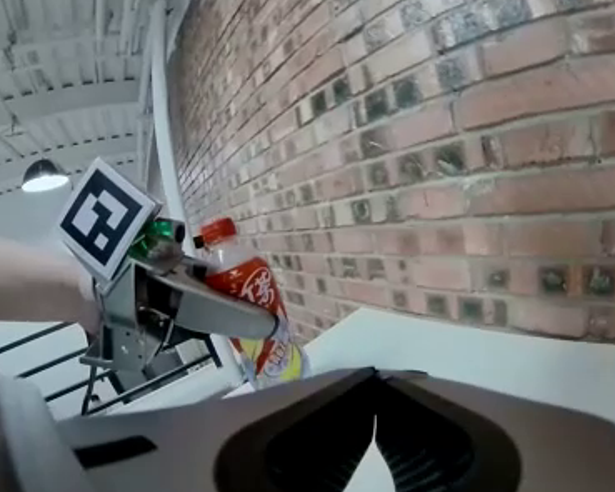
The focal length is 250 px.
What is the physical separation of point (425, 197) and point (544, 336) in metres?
0.282

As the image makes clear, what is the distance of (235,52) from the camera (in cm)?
75.5

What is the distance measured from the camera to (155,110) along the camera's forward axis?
1.298 m

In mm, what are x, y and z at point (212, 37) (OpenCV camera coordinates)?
(-454, -866, 904)

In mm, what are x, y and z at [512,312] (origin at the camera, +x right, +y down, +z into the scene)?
(294, 103, 283)

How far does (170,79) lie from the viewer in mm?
1643

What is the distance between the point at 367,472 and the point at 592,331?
338 mm

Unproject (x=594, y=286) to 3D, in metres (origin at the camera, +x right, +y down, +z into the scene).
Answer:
(0.346, 0.054, 0.182)

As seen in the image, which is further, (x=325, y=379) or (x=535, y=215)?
(x=535, y=215)

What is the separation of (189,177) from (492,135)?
172.5 cm

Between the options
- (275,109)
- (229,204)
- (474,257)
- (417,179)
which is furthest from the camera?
(229,204)

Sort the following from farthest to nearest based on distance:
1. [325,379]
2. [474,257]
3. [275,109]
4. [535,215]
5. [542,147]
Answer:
[275,109], [474,257], [535,215], [542,147], [325,379]

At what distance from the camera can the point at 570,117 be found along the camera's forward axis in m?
0.165

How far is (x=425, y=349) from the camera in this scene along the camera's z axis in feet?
1.154

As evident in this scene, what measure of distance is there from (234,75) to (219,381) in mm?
1760

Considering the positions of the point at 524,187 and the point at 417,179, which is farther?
the point at 417,179

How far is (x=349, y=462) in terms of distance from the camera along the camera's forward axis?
3.26 inches

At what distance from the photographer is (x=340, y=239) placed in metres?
0.556

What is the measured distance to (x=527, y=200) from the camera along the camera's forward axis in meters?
0.235

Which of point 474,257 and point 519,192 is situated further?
point 474,257

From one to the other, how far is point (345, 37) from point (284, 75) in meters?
0.220

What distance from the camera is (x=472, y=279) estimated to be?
32.7cm

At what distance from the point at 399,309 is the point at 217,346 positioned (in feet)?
4.833
